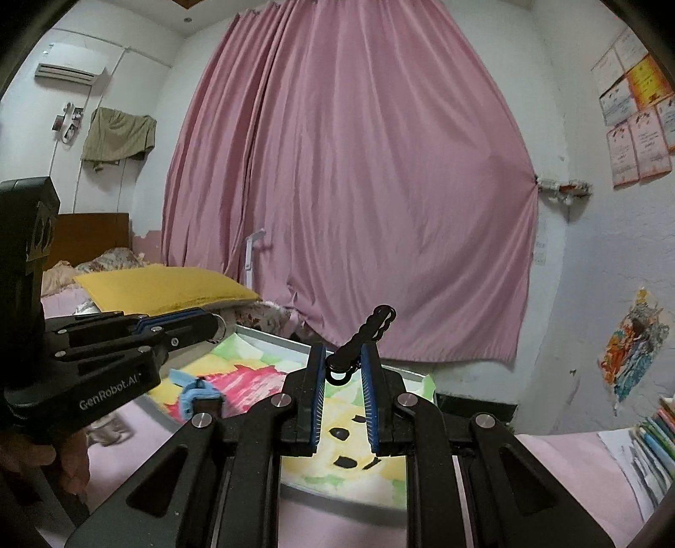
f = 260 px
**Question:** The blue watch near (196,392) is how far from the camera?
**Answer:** 217 mm

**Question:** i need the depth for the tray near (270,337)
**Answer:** 431 mm

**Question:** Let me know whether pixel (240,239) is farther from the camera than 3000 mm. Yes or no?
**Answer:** No

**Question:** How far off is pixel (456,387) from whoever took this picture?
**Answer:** 1292 mm

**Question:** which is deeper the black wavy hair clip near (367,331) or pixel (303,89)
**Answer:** Pixel (303,89)

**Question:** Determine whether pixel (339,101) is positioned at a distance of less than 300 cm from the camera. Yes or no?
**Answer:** Yes

